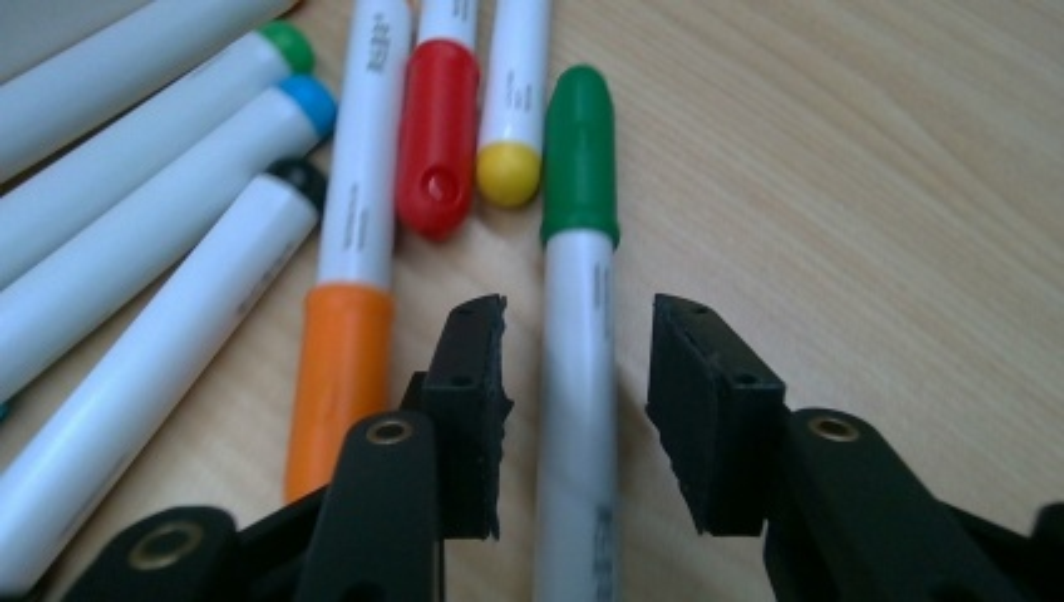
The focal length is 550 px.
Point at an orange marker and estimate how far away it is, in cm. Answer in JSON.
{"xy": [342, 390], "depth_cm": 9.6}
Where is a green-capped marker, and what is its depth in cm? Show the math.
Location: (578, 156)
Opposite edges: (546, 153), (613, 155)
Span in the image = √((613 - 546)² + (155 - 153)²) = 67 px
Physical span ≈ 1.5 cm
Distance from the camera = focal length · physical span / span in the image = 550 · 1.5 / 67 = 12.3 cm
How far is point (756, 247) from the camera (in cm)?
13.1
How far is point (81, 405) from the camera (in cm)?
9.4
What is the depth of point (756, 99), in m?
0.148
